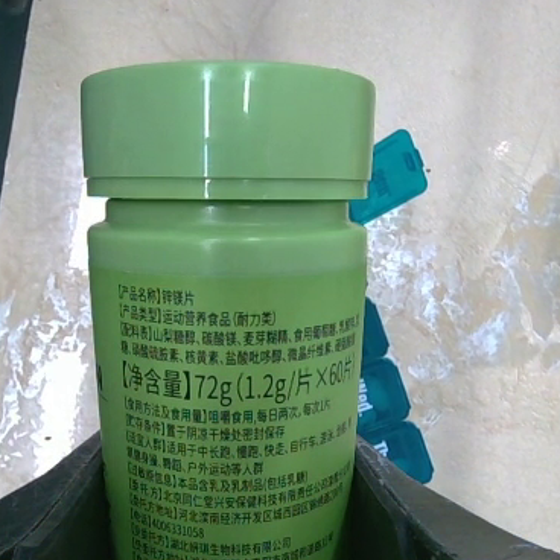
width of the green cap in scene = 18 mm
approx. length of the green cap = 45 mm
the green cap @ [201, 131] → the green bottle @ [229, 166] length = 6 mm
